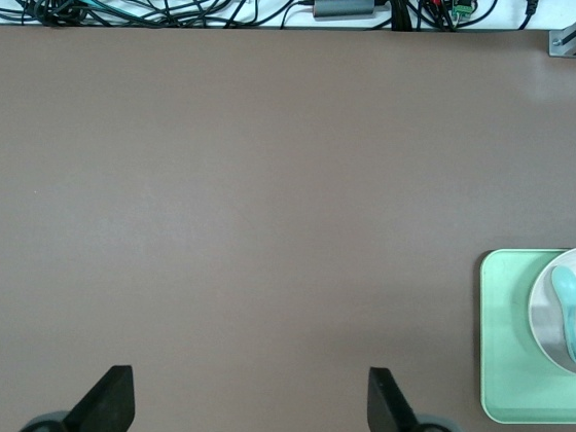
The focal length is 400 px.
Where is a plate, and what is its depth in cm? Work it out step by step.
Pixel: (546, 311)
Opposite edges: (565, 252), (565, 369)
Size in the image = 369 - 252 = 117 px
True size ≈ 17.9 cm
Distance = focal length * true size / size in the image = 400 * 17.9 / 117 = 61.2 cm
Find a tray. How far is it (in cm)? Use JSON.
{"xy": [504, 342], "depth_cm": 61.5}
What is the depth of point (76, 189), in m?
0.626
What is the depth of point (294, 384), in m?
0.614
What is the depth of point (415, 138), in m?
0.631
